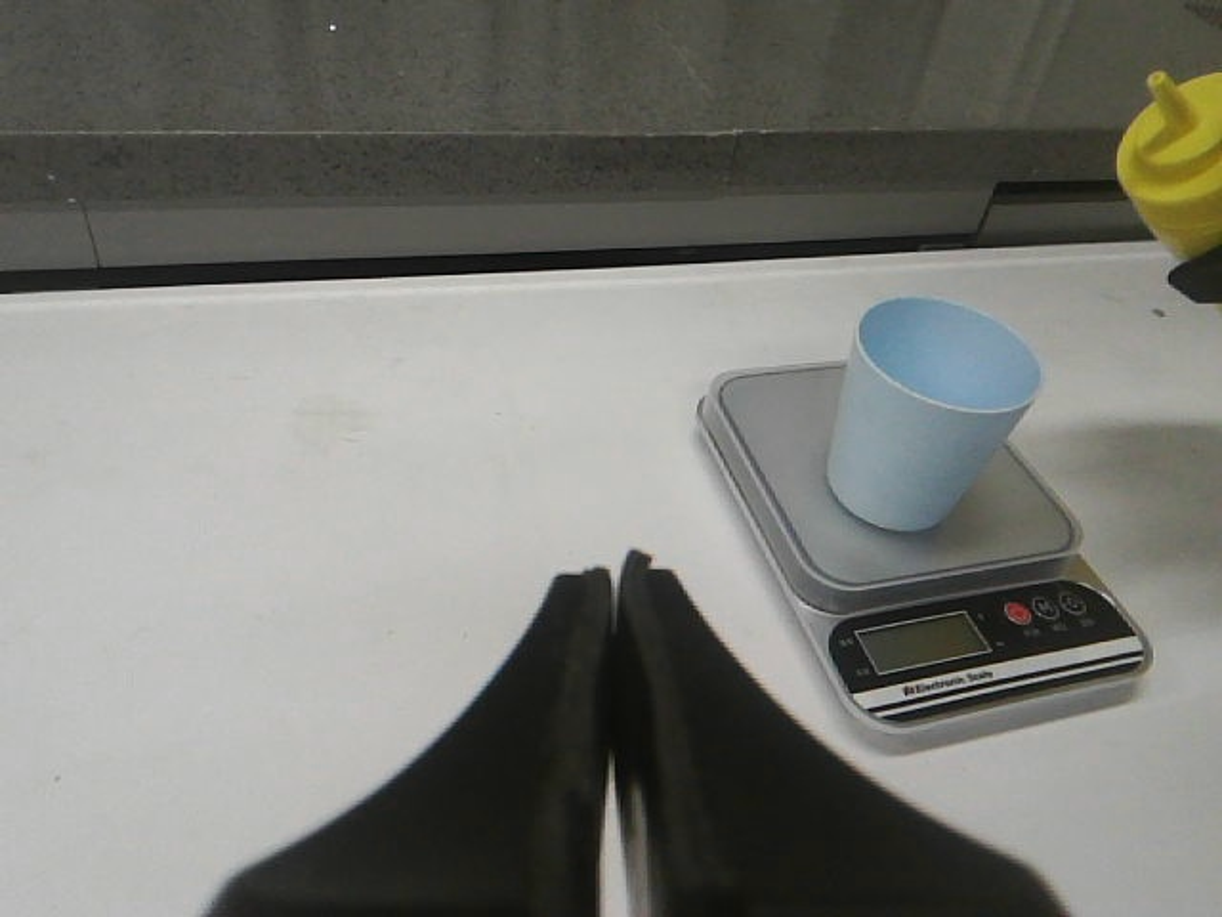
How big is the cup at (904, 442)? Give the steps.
True span ≈ 10.1 cm
Edges: (866, 520), (971, 310)
Span in the image = √((971 - 866)² + (520 - 310)²) = 235 px
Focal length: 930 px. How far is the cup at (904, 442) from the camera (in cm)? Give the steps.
Depth = focal length × true span / span in the image = 930 × 10.1 / 235 = 40.0 cm
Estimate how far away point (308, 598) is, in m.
0.399
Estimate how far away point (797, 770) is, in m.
0.072
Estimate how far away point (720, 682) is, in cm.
8.9
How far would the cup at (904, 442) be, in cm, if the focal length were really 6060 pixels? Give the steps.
Depth = focal length × true span / span in the image = 6060 × 10.1 / 235 = 260.5 cm
